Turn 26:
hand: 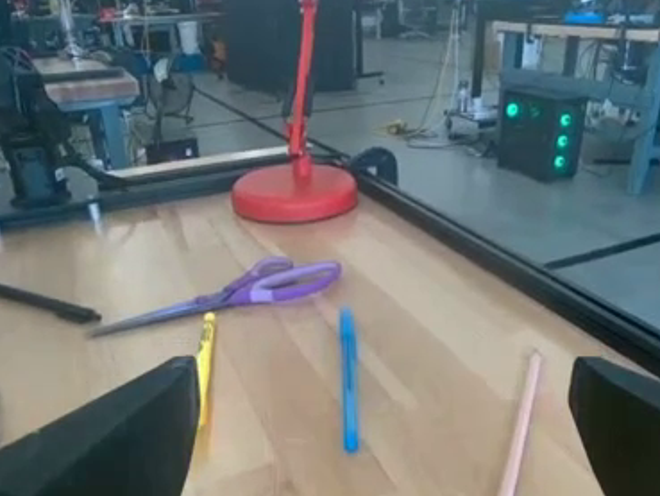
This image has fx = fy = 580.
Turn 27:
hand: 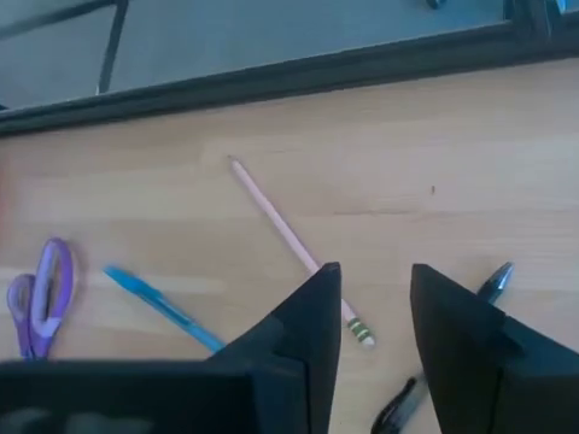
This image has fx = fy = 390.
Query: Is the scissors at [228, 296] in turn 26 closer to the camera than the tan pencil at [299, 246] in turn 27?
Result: no
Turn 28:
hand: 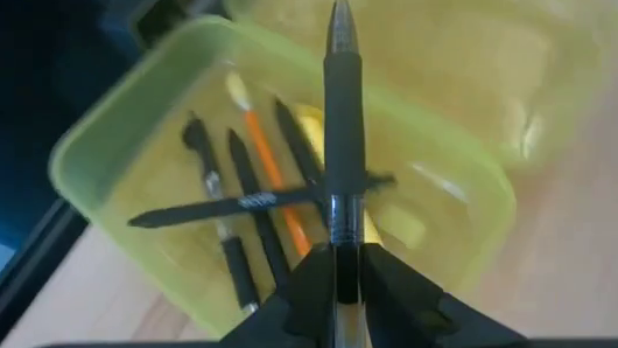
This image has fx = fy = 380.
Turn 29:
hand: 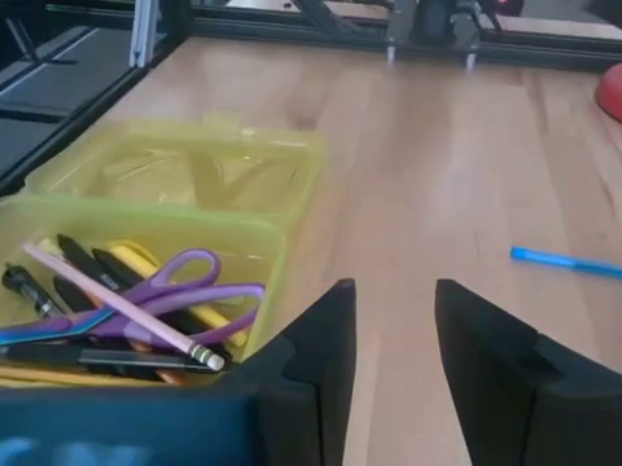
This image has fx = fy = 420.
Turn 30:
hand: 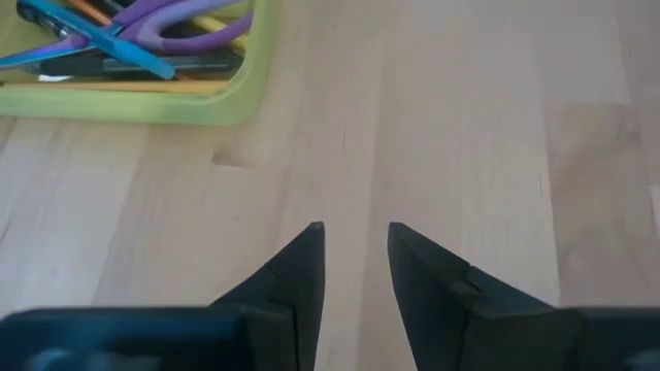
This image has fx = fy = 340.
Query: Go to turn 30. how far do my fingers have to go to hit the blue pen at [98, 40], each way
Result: left by 15 cm, up by 7 cm and forward by 12 cm
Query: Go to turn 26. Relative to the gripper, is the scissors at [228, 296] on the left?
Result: yes
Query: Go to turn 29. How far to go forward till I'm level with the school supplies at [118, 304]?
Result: 12 cm
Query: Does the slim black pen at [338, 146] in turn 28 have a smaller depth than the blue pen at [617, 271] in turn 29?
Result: yes
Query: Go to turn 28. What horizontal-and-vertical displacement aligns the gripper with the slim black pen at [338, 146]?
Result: left by 0 cm and up by 3 cm
